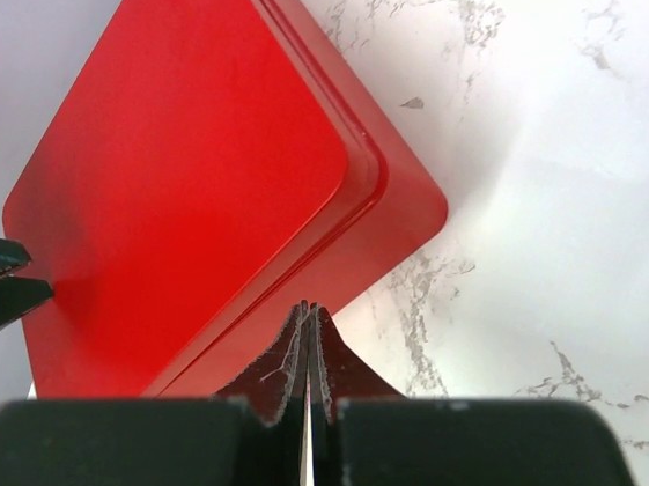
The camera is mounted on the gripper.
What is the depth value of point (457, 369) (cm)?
18.4
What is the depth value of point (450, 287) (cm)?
19.1
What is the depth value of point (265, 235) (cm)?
15.8
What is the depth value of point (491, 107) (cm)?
19.4
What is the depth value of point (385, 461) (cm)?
3.1
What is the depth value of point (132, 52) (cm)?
24.1
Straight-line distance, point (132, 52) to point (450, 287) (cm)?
20.4
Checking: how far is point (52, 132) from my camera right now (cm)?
29.8
